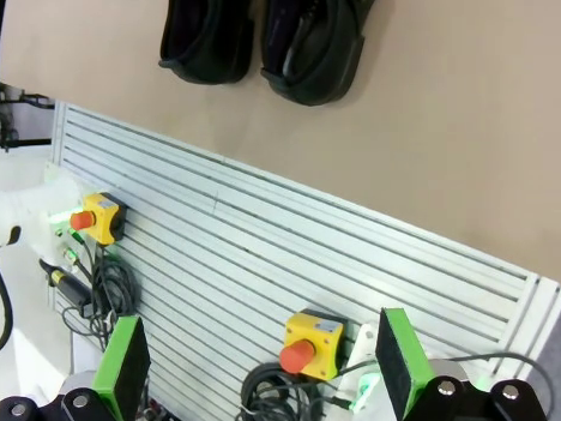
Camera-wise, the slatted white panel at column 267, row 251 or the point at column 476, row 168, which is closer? point at column 476, row 168
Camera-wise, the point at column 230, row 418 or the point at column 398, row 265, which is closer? point at column 398, row 265
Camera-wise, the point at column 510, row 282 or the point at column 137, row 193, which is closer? point at column 510, row 282
